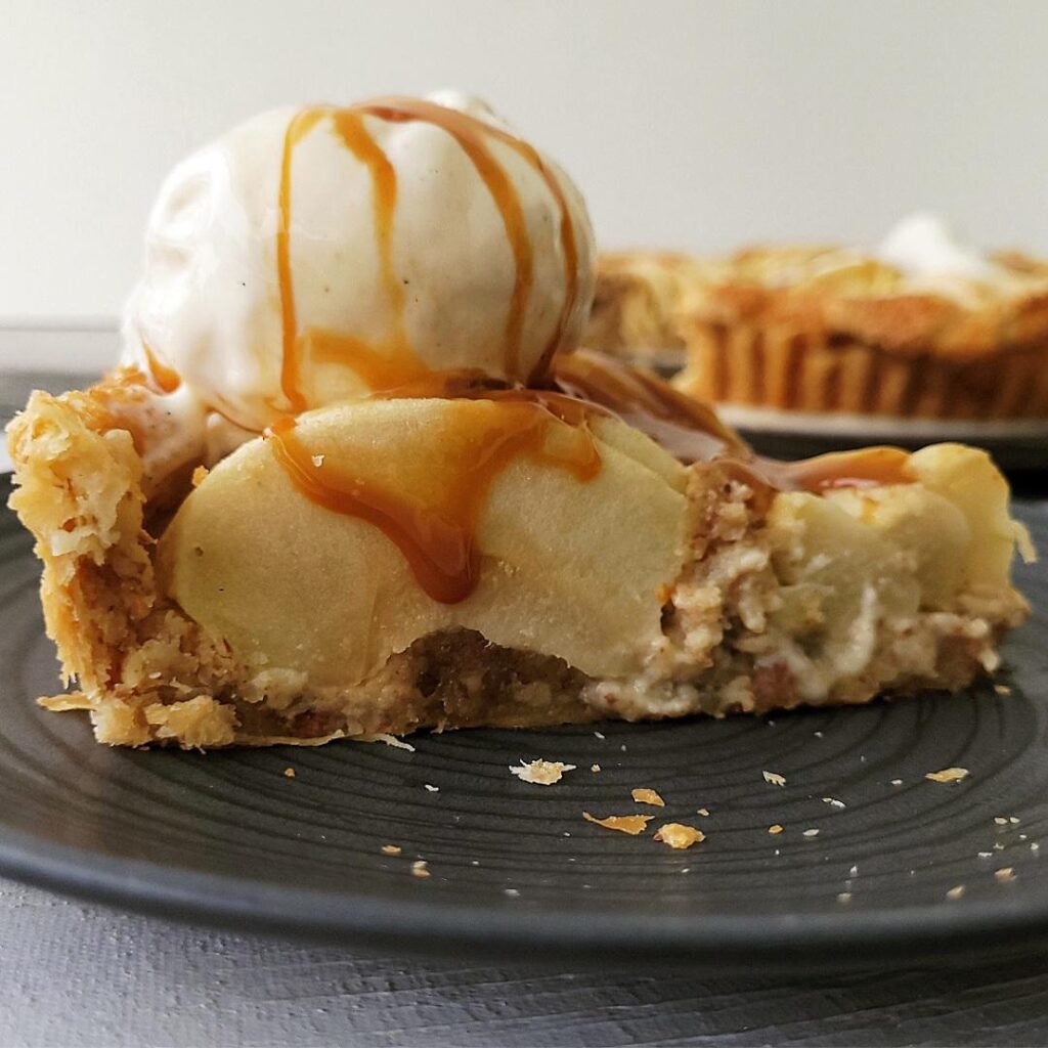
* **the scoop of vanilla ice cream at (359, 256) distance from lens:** 23.2 centimeters.
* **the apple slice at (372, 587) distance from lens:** 23.4 centimeters.
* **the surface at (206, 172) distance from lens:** 23.7 centimeters.
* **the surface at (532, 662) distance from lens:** 24.2 centimeters.
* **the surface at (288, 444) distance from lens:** 22.9 centimeters.
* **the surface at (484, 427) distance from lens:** 23.3 centimeters.
